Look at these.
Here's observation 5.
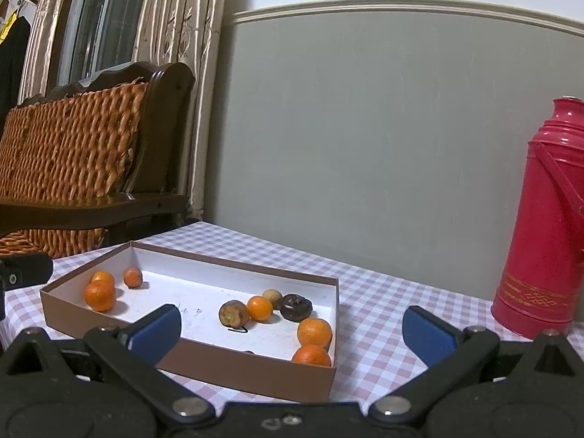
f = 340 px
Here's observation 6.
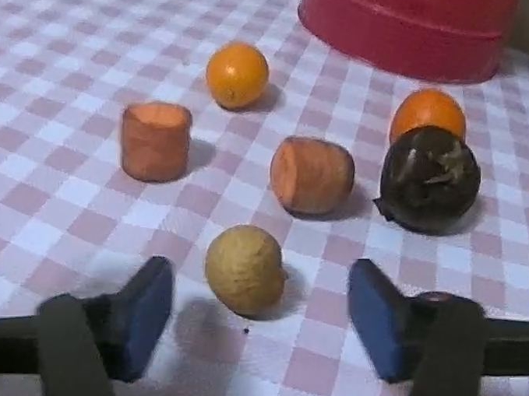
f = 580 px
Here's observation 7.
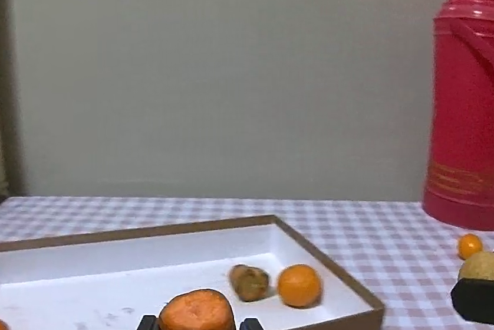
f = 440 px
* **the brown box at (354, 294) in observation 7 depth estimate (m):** 0.330
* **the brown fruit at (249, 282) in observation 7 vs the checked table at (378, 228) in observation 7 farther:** checked table
